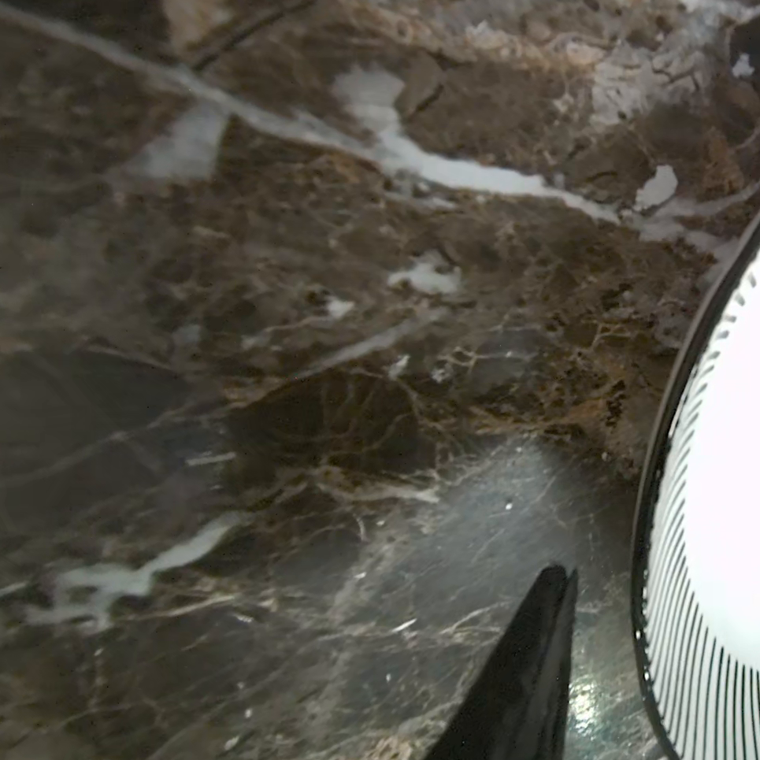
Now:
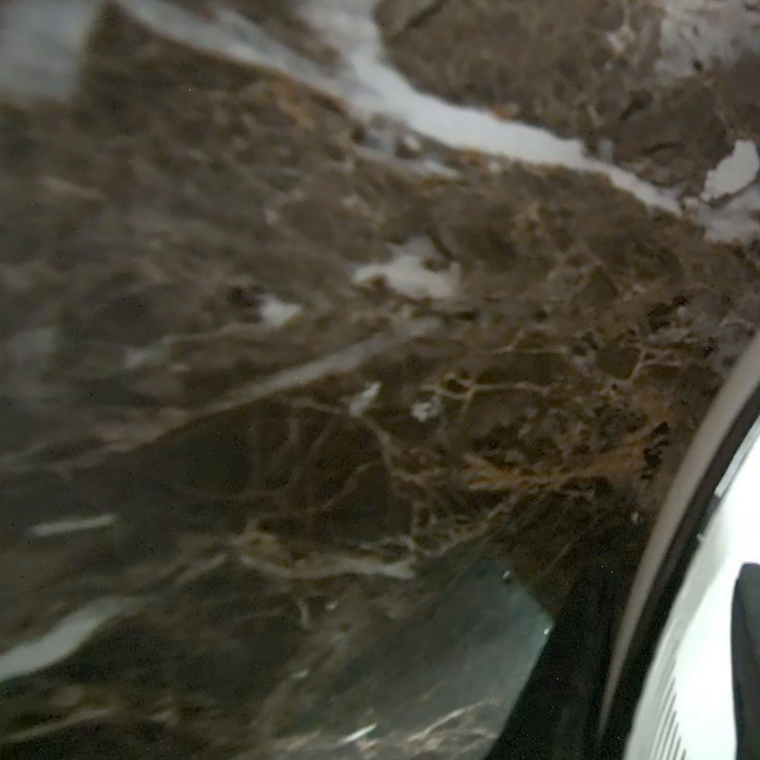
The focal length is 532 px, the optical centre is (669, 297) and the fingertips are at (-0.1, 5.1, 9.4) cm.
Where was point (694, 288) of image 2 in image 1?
[635, 277]
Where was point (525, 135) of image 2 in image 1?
[501, 175]
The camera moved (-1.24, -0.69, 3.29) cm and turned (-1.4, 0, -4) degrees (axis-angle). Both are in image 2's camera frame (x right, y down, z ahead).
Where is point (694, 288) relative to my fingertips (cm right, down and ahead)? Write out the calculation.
Match in image 1: (635, 277)
Lens distortion: small
Without the rotation = (635, 277) rotated by (1.4, 0, 4) degrees = (637, 262)
Parallax in x = 637 − 694 = -57 px
Pixels from centre = 637 − 669 = -32 px
Depth = (focal length × move right − pixels from centre × move ahead) ÷ parallax = (532 × (-1.24) − (-32) × 3.29) ÷ (-57) = (-659.68 − (-105.28)) ÷ (-57) = -554.4 ÷ (-57) = 9.7 cm
Right of the camera = (x − centre x) × depth ÷ focal length = (694 − 669) × 9.7 ÷ 532 = 0.5 cm
Down from the camera = (y − centre y) × depth ÷ focal length = (288 − 297) × 9.7 ÷ 532 = -0.2 cm
Offset = (right, down, depth) − fingertips = (0.5, -0.2, 9.7) − (-0.1, 5.1, 9.4) = (0.6, -5.3, 0.3) cm
Between the fingers? no
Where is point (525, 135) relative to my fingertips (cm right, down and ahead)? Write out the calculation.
Match in image 1: (501, 175)
Lens distortion: small
Without the rotation = (501, 175) rotated by (1.4, 0, 4) degrees = (509, 150)
Parallax in x = 509 − 525 = -16 px
Pixels from centre = 509 − 669 = -160 px
Depth = (focal length × move right − pixels from centre × move ahead) ÷ parallax = (532 × (-1.24) − (-160) × 3.29) ÷ (-16) = (-659.68 − (-526.4)) ÷ (-16) = -133.28 ÷ (-16) = 8.3 cm
Right of the camera ≈ -2.3 cm
Down from the camera ≈ -2.4 cm
Offset = (right, down, depth) − fingertips = (-2.3, -2.4, 8.3) − (-0.1, 5.1, 9.4) = (-2.2, -7.5, -1.1) cm
Between the fingers? no
